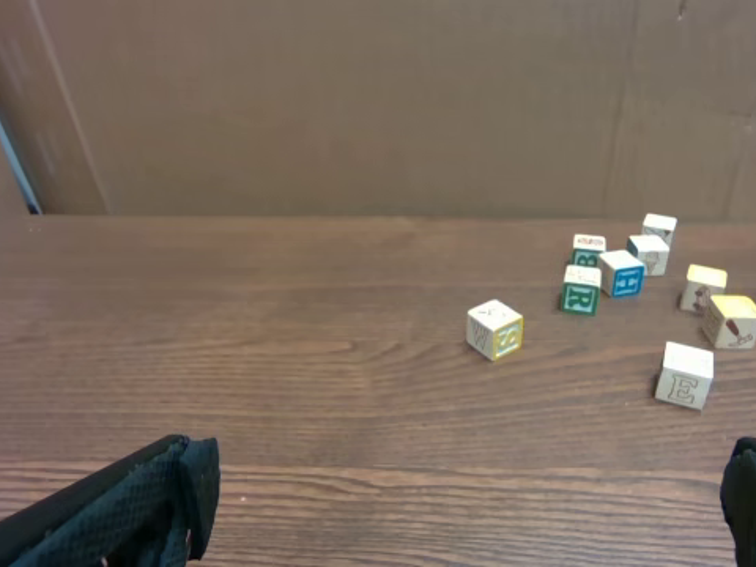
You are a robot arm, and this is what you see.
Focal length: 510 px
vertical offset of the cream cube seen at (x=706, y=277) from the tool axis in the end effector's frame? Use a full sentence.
In the gripper's own frame, the vertical correction needed to align with the cream cube seen at (x=706, y=277) is 0.113 m down.
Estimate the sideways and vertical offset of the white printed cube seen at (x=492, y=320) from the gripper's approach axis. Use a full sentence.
To line the gripper up with the white printed cube seen at (x=492, y=320) in its own frame, it should move 0.031 m to the right and 0.119 m down.
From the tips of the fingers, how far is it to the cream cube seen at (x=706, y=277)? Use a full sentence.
The straight-line distance between the gripper tips and the cream cube seen at (x=706, y=277) is 0.403 m.
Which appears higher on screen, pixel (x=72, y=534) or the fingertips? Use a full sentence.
In the shot, the fingertips appear higher than pixel (x=72, y=534).
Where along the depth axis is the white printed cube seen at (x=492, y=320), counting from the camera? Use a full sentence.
The camera is separated from the white printed cube seen at (x=492, y=320) by 0.380 m.
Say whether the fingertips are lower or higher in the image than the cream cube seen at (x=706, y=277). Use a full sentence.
The fingertips are lower in the image.
